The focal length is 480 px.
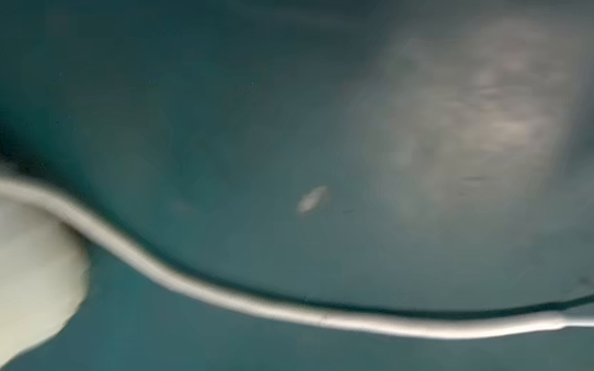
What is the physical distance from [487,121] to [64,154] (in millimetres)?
124

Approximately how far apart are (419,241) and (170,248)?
87mm

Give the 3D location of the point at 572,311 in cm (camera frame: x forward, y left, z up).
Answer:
(13.0, -8.3, -3.6)

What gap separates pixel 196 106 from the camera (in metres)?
0.13

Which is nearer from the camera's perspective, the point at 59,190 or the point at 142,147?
the point at 142,147

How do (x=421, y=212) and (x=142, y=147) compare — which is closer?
(x=421, y=212)

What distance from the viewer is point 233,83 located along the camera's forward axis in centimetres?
12.4

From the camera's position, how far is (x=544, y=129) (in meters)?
0.10

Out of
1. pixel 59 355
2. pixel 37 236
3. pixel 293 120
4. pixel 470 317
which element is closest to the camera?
pixel 293 120

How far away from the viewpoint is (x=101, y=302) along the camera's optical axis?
217mm

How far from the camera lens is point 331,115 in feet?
0.39

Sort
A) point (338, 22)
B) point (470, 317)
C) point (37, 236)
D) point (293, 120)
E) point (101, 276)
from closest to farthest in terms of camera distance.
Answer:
1. point (338, 22)
2. point (293, 120)
3. point (470, 317)
4. point (37, 236)
5. point (101, 276)

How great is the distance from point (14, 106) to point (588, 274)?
0.17 metres

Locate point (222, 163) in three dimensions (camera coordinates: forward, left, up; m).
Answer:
(0.143, 0.018, 0.006)

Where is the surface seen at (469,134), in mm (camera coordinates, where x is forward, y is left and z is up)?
(107, -41, 12)

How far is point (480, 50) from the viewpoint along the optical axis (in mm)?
95

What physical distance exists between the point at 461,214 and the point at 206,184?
7.4cm

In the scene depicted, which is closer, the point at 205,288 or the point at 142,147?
the point at 142,147

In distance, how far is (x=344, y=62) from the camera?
109 mm

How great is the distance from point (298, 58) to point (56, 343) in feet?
0.67

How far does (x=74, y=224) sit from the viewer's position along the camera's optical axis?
183 millimetres

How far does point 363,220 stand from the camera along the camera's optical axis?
137mm

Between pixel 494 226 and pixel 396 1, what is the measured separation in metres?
0.06
